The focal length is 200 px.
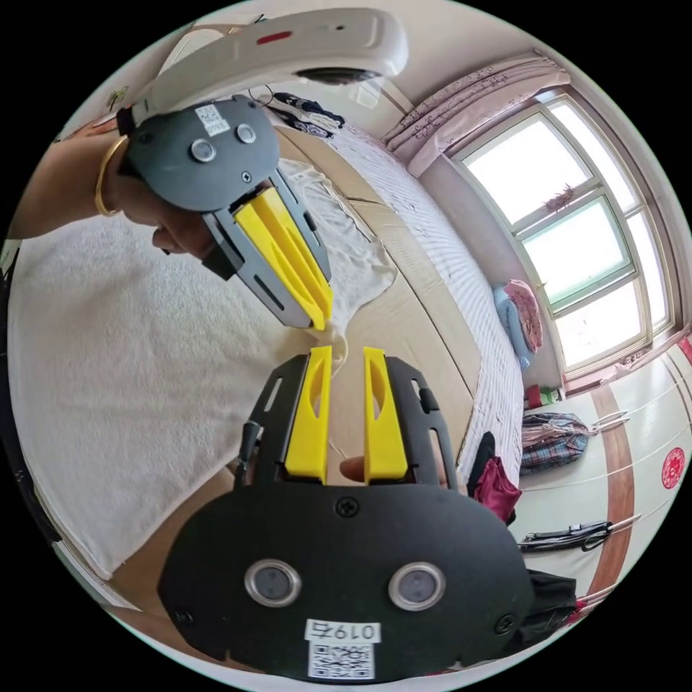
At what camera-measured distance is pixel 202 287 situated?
0.689 feet

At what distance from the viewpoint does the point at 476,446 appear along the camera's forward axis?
52.5 centimetres

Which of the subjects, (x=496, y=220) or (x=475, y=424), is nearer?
(x=475, y=424)

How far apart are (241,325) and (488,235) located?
2.51m

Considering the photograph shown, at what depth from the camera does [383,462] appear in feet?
0.20

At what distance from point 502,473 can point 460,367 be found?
0.41 metres

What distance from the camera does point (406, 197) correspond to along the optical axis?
106.9 cm

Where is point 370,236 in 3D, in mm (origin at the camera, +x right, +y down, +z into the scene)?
(66, -308, 498)

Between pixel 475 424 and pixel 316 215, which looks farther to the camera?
pixel 475 424

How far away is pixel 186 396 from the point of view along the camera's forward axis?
0.549ft

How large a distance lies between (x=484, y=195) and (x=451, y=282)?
1.79m

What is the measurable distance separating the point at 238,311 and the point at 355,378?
195mm

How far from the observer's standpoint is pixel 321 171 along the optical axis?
50.5 centimetres

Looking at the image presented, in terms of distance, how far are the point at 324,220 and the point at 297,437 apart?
0.46 m

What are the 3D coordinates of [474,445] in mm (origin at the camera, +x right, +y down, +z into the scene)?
(399, 295, 517)

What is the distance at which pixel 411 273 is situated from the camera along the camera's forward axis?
1.887ft

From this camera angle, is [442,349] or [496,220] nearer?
[442,349]

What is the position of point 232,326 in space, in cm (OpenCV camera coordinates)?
(-13.9, -3.0, 22.2)

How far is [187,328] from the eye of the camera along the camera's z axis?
0.616ft

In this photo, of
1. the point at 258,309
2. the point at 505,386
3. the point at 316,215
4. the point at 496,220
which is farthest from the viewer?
the point at 496,220

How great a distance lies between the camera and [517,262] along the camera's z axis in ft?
5.29

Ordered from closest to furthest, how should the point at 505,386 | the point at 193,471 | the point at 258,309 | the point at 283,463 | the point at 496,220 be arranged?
1. the point at 283,463
2. the point at 193,471
3. the point at 258,309
4. the point at 505,386
5. the point at 496,220

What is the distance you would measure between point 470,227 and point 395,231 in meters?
1.85
